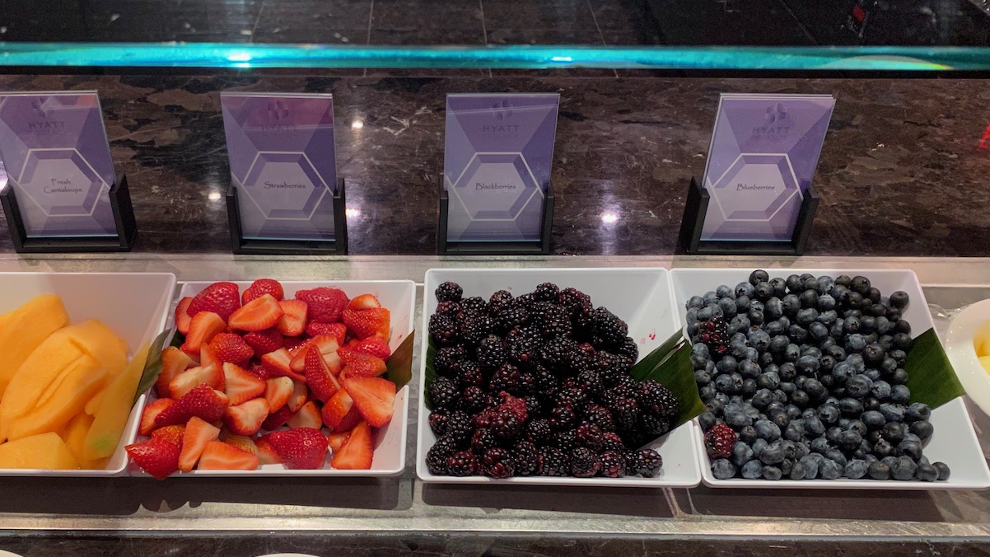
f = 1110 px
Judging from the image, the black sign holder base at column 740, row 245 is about 4in long.
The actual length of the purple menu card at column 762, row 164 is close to 5in.
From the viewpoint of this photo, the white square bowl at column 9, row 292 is 36in away.
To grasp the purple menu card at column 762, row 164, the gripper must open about 3in.
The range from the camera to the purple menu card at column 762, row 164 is 36in.
